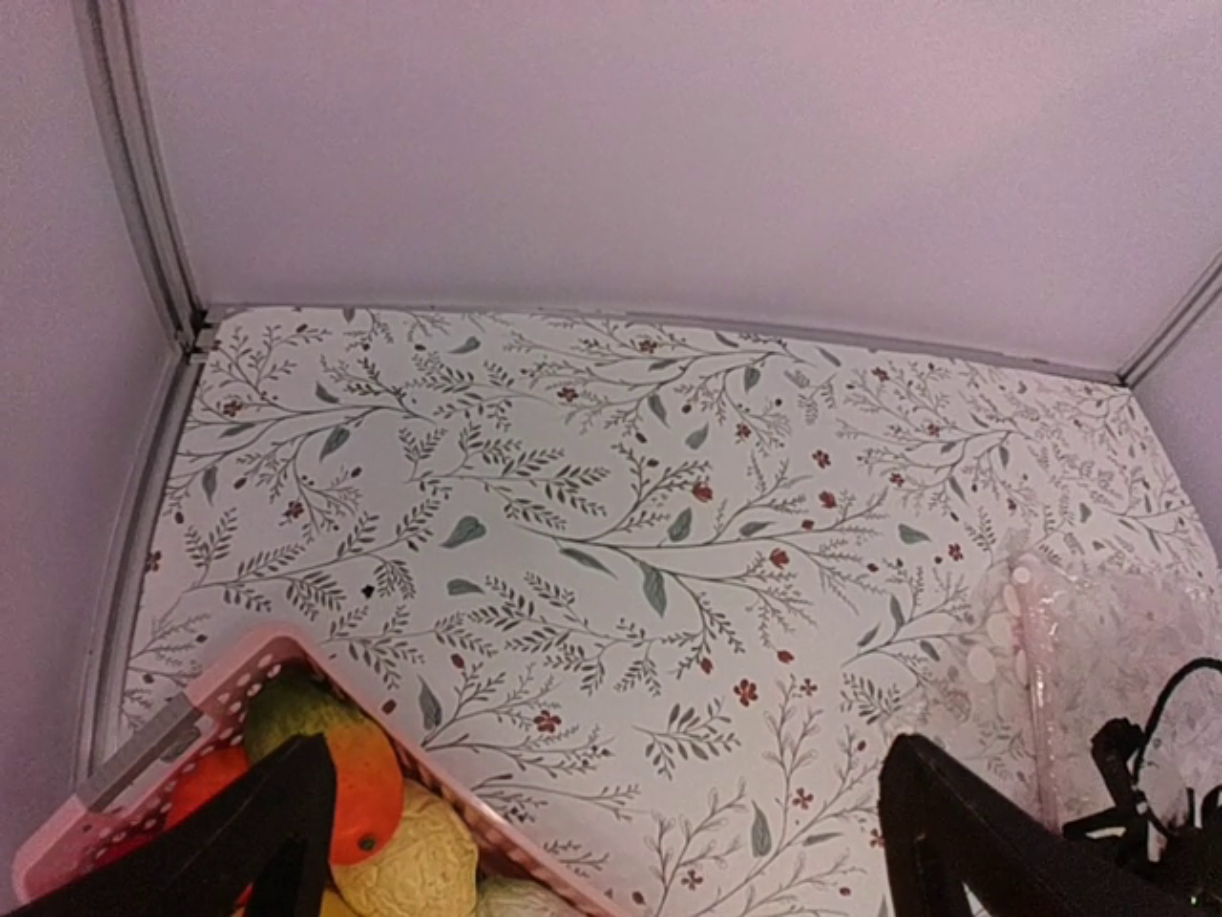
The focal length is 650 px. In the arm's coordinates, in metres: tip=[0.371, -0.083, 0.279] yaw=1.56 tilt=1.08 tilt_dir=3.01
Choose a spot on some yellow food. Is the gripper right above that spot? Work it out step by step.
Yellow food: pixel (422, 877)
Going straight down, the gripper lands at: (514, 828)
Offset right in the picture ≈ -0.039 m
Offset up in the picture ≈ -0.026 m
Picture right, in the arm's axes = (cos(yaw), sin(yaw)) = (cos(1.56), sin(1.56)) = (0.011, 1.000)
Picture up, in the arm's axes = (-sin(yaw), cos(yaw)) = (-1.000, 0.011)
Move = offset right × picture right + offset up × picture up = -0.039 × (0.011, 1.000) + (-0.026) × (-1.000, 0.011) = (0.026, -0.039) m
New position = tip + move = (0.371, -0.083) + (0.026, -0.039) = (0.397, -0.122) m
Distance to move = √(0.026² + (-0.039)²) = 0.047 m
Lined up (within 0.02 m)? 0.047 ≥ 0.02, so no
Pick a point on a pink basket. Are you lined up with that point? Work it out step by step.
Pink basket: pixel (121, 803)
Going straight down, the gripper lands at: (514, 828)
Offset right in the picture ≈ -0.197 m
Offset up in the picture ≈ -0.021 m (measured in the arm's xy plane; from this camera angle, the point appears above the landing spot)
Picture right, in the arm's axes = (cos(yaw), sin(yaw)) = (cos(1.56), sin(1.56)) = (0.011, 1.000)
Picture up, in the arm's axes = (-sin(yaw), cos(yaw)) = (-1.000, 0.011)
Move = offset right × picture right + offset up × picture up = -0.197 × (0.011, 1.000) + (-0.021) × (-1.000, 0.011) = (0.019, -0.197) m
New position = tip + move = (0.371, -0.083) + (0.019, -0.197) = (0.390, -0.280) m
Distance to move = √(0.019² + (-0.197)²) = 0.198 m
Lined up (within 0.02 m)? 0.198 ≥ 0.02, so no
